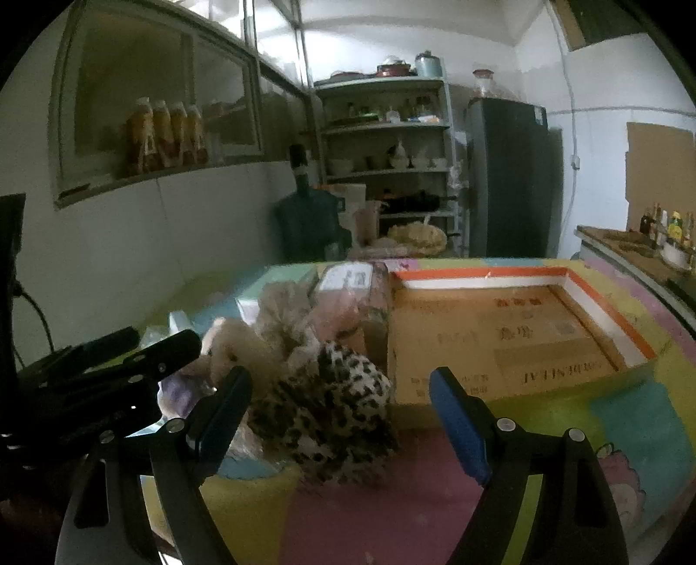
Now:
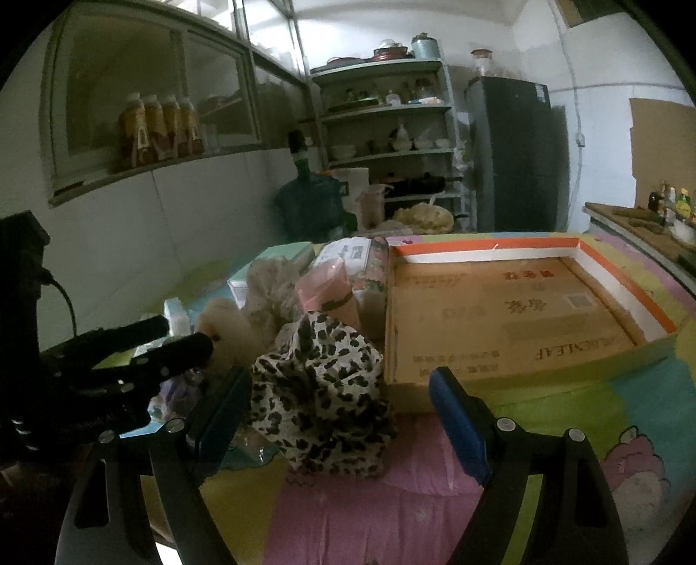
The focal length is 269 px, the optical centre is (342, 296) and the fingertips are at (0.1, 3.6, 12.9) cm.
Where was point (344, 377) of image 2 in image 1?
[358, 400]
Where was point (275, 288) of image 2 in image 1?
[287, 312]
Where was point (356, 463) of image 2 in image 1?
[364, 473]
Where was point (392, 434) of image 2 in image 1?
[395, 448]
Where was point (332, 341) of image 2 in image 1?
[347, 368]
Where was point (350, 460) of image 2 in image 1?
[358, 471]
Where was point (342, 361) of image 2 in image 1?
[356, 386]
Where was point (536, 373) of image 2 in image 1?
[521, 395]
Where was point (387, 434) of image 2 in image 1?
[391, 448]
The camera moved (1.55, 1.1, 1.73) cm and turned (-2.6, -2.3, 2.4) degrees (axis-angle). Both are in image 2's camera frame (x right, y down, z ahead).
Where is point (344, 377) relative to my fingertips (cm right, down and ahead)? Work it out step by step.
Same point in image 1: (358, 400)
Lens distortion: small
With the camera's turn undone = (358, 400) rotated by (2.6, 2.3, -2.4) degrees = (373, 386)
Parallax in x = 373 - 344 = 29 px
Pixels from centre = 373 - 342 = 31 px
Depth = (focal length · move right - pixels from centre · move ahead) / parallax = (269 · 1.55 - 31 · 1.73) / 29 = (416.95 - 53.63) / 29 = 363.32 / 29 = 12.5 cm
Right of the camera = (x - centre x) · depth / focal length = (344 - 342) · 12.5 / 269 = 0.1 cm
Down from the camera = (y - centre y) · depth / focal length = (377 - 296) · 12.5 / 269 = 3.8 cm
Offset = (right, down, depth) - fingertips = (0.1, 3.8, 12.5) - (0.1, 3.6, 12.9) = (0.0, 0.2, -0.4) cm
Would closing now pinch that exact spot? yes
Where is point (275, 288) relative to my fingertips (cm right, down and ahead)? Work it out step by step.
Same point in image 1: (287, 312)
Lens distortion: small
With the camera's turn undone = (287, 312) rotated by (2.6, 2.3, -2.4) degrees = (299, 302)
Parallax in x = 299 - 275 = 24 px
Pixels from centre = 299 - 342 = -43 px
Depth = (focal length · move right - pixels from centre · move ahead) / parallax = (269 · 1.55 - (-43) · 1.73) / 24 = (416.95 - (-74.39)) / 24 = 491.34 / 24 = 20.5 cm
Right of the camera ≈ -5.3 cm
Down from the camera ≈ -0.6 cm
Offset = (right, down, depth) - fingertips = (-5.3, -0.6, 20.5) - (0.1, 3.6, 12.9) = (-5.4, -4.2, 7.6) cm
Would closing now pinch that exact spot? no
